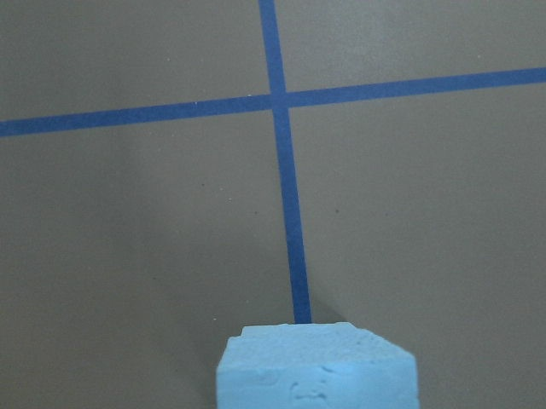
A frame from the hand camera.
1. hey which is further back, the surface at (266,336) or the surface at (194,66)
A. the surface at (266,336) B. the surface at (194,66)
B.
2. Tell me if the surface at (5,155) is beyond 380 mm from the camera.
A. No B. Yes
A.
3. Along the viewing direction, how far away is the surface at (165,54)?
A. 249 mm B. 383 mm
A.
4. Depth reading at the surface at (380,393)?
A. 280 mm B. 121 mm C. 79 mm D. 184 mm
B.
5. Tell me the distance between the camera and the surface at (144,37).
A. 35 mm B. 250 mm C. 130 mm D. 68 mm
B.
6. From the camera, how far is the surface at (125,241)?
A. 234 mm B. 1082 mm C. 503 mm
A.
